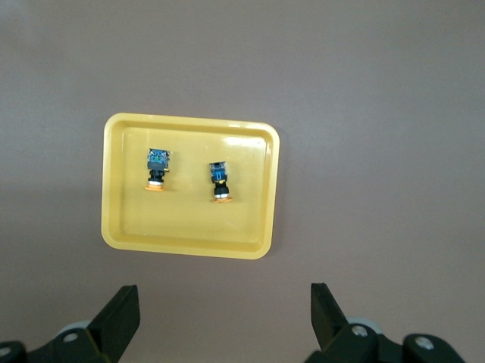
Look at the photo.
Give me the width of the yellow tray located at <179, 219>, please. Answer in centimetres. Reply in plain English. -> The true width of the yellow tray located at <179, 219> is 33.0 centimetres.
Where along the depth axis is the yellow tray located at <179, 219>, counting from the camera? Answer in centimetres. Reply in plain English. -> From the viewpoint of this photo, the yellow tray located at <179, 219> is 59.3 centimetres away.
